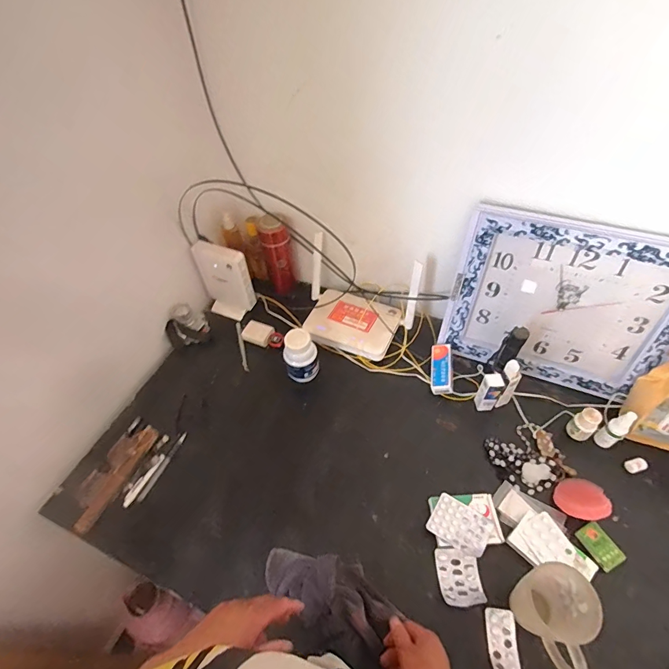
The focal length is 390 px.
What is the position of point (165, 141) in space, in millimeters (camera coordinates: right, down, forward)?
(-298, -340, 686)

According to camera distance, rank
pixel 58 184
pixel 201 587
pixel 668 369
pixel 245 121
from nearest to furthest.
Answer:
pixel 58 184
pixel 201 587
pixel 668 369
pixel 245 121

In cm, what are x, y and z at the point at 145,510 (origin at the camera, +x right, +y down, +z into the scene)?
(-33.1, 30.9, 68.1)

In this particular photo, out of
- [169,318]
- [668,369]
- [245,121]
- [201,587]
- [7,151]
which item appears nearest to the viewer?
[7,151]

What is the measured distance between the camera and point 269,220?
0.825 metres

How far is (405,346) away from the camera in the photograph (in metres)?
0.846

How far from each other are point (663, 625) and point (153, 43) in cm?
109.0

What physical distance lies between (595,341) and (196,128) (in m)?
0.849

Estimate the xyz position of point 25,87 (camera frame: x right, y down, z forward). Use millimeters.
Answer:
(-312, -250, 393)

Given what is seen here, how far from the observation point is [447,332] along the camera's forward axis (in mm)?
812

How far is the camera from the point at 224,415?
0.778m

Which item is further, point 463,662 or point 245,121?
point 245,121

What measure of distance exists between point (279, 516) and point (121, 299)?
0.513 m

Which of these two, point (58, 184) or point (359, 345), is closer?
point (58, 184)

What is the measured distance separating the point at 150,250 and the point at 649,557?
0.996 metres

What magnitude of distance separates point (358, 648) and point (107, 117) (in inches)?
31.40

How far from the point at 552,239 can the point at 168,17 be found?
26.57 inches

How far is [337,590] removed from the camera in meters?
0.555

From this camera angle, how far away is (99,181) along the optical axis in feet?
1.930

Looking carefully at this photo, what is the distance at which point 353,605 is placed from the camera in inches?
21.36

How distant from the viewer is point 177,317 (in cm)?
86.9

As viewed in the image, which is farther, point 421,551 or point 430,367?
point 430,367

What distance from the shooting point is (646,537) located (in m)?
0.603
